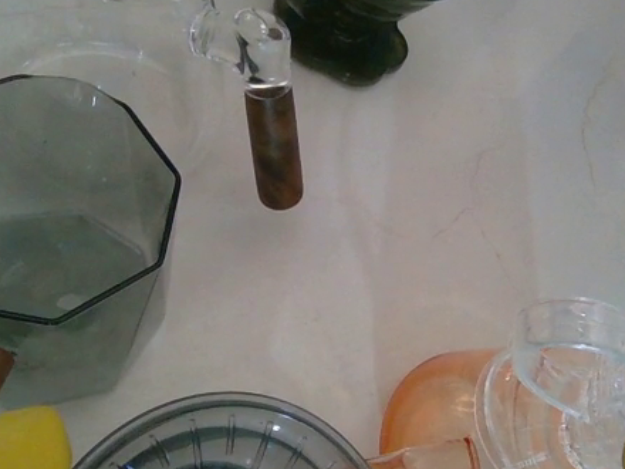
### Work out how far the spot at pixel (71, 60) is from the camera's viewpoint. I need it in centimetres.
30.4 centimetres.

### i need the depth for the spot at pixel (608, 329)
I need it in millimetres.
141 millimetres.

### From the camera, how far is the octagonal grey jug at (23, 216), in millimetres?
Maybe 256 millimetres.

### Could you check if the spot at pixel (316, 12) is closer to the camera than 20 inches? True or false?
true

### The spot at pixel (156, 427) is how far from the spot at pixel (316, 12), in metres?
Roughly 0.251 metres.

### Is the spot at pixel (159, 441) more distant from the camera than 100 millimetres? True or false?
true

